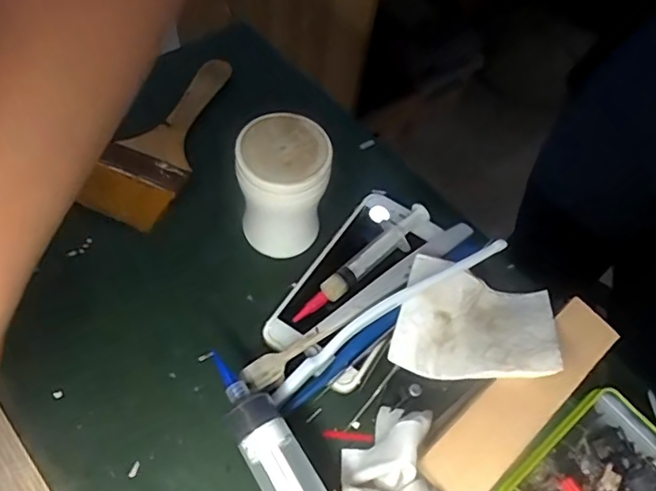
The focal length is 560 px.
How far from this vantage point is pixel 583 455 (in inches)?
12.37

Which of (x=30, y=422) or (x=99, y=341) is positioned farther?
(x=99, y=341)

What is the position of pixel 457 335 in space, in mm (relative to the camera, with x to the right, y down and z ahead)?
(80, 55, 343)

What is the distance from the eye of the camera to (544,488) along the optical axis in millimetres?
301

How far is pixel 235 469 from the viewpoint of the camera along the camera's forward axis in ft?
0.980

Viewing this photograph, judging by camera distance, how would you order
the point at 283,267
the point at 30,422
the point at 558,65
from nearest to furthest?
1. the point at 30,422
2. the point at 283,267
3. the point at 558,65

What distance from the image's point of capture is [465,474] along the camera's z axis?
11.28 inches

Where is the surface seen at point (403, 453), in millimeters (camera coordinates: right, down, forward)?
(38, 104, 279)

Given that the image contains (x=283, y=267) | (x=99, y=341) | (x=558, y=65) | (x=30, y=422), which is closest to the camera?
(x=30, y=422)

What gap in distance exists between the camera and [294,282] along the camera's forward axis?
0.354 m

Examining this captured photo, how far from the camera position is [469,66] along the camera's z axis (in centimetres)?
126.6

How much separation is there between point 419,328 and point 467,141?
112.9cm

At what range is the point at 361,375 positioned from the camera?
0.324 meters

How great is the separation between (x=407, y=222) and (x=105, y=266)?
0.195 m

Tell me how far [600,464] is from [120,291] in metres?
0.298

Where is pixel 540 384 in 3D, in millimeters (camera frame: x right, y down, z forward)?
(120, 79, 315)

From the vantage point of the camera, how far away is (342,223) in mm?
376

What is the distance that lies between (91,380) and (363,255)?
6.89 inches

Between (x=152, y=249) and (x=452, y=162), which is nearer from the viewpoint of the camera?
(x=152, y=249)

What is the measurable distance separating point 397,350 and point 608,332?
0.132 m

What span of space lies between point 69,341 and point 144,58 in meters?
0.182

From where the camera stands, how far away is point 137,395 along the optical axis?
31.5cm

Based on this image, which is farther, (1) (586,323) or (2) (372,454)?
(1) (586,323)
